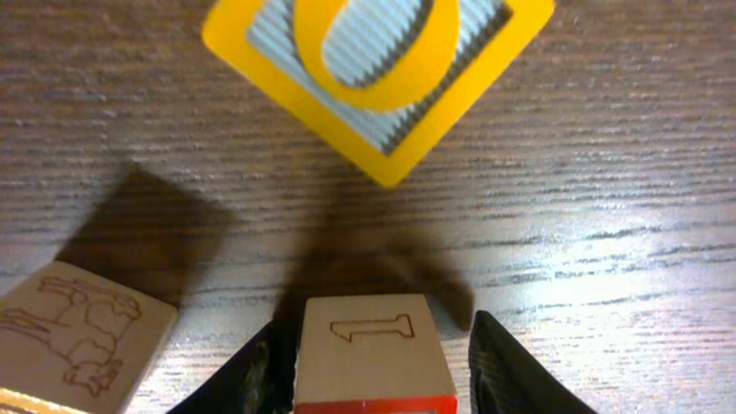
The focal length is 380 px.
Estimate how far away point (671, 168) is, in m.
0.087
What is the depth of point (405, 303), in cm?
9.1
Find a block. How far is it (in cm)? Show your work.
Pixel: (372, 369)
Edge pixels: (299, 354), (443, 354)
Span in the image = 443 - 299 = 144 px
Real span: about 2.9 cm
Depth = focal length * real span / span in the image = 380 * 2.9 / 144 = 7.7 cm
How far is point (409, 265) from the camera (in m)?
0.093
